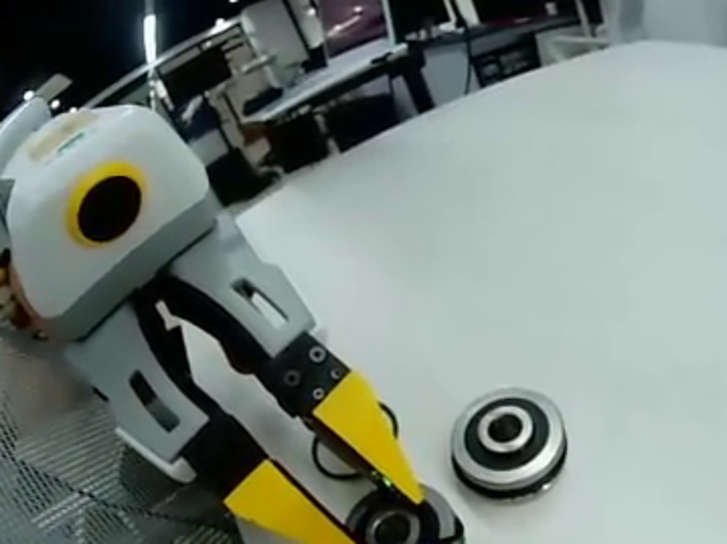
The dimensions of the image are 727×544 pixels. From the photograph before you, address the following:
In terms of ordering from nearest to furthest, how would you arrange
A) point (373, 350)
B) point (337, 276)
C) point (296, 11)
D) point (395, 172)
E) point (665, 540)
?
point (665, 540)
point (373, 350)
point (337, 276)
point (395, 172)
point (296, 11)

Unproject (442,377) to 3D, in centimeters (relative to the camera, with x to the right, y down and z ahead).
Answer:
(3.8, 5.1, 20.0)

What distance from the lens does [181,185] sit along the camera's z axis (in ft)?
0.445

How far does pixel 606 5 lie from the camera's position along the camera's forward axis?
1755 mm

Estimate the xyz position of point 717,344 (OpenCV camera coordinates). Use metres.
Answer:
(0.160, 0.027, 0.144)

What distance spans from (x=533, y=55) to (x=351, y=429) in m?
2.380

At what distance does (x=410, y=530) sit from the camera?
4.83 inches

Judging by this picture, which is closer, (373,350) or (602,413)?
(602,413)

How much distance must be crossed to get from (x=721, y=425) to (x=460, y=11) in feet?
13.945

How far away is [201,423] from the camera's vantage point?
0.127 metres

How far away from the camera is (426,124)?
0.603 metres

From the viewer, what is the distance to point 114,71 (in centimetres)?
438.8

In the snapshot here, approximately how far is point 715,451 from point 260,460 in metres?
0.165

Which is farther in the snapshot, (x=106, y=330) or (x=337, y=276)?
(x=337, y=276)

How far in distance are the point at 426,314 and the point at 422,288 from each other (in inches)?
1.07

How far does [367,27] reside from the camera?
26.42 inches

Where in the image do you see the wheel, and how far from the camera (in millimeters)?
(399, 526), 125 millimeters

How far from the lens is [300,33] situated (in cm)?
499.7
